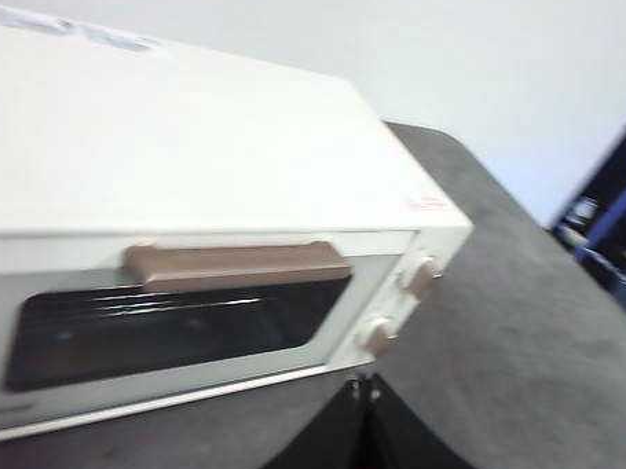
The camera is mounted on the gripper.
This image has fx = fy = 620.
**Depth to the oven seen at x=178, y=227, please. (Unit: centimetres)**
32.3 cm

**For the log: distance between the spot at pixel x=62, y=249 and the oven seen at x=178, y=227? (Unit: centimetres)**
5.4 cm

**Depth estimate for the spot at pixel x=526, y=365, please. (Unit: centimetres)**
73.1 cm

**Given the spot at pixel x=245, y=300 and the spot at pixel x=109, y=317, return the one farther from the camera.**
the spot at pixel x=245, y=300

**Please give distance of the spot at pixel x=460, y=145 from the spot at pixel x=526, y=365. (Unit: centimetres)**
56.4 cm

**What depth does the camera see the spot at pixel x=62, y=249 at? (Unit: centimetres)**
29.9 cm

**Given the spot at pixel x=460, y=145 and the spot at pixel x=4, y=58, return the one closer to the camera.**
the spot at pixel x=4, y=58

